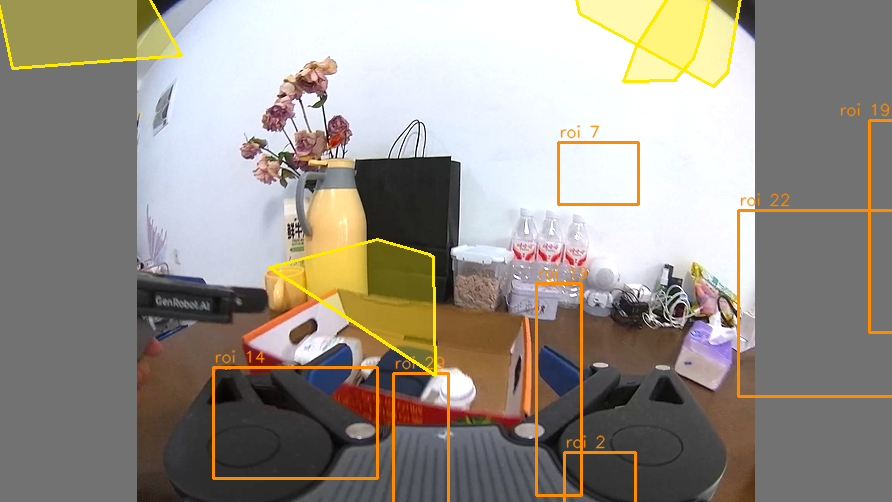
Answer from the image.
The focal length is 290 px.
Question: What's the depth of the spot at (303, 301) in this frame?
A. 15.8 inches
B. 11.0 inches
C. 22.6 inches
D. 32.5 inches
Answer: C

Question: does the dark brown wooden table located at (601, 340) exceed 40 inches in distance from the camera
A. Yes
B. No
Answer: B

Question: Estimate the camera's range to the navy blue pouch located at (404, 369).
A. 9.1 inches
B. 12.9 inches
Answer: B

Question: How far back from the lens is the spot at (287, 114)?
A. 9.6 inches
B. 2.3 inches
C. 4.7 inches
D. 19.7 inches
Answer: D

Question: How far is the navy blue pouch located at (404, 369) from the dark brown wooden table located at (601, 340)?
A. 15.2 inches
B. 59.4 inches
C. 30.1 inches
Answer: A

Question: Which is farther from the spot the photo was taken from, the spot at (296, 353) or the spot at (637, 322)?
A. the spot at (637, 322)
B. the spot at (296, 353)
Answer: A

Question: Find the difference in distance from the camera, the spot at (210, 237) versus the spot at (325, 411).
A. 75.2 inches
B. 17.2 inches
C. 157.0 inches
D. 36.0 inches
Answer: D

